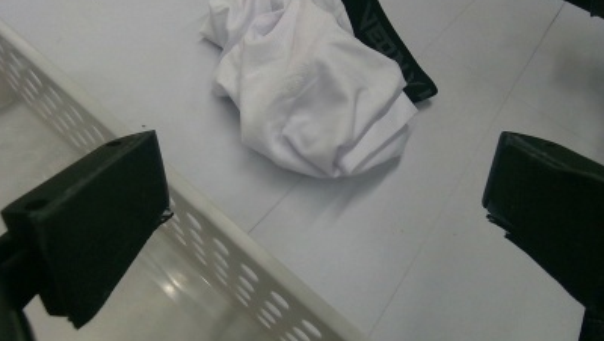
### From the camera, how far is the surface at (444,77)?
319 mm.

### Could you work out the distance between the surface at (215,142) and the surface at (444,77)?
229 mm.

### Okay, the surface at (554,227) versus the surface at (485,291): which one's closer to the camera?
The surface at (554,227).

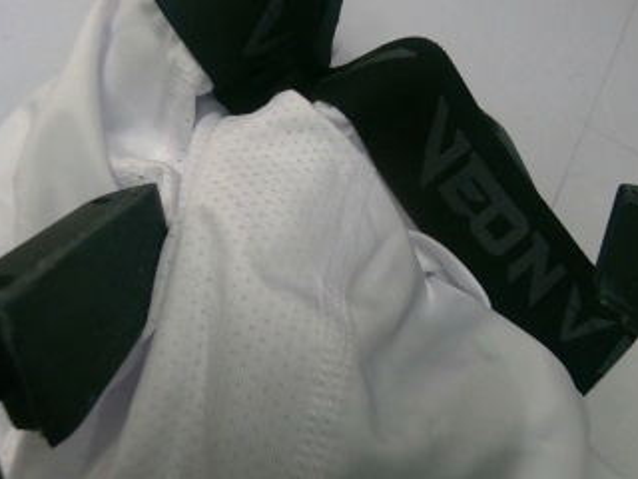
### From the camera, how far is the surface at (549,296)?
130 mm.

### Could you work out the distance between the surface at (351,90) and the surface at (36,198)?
78 mm.

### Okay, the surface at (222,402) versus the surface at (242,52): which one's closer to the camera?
The surface at (222,402).

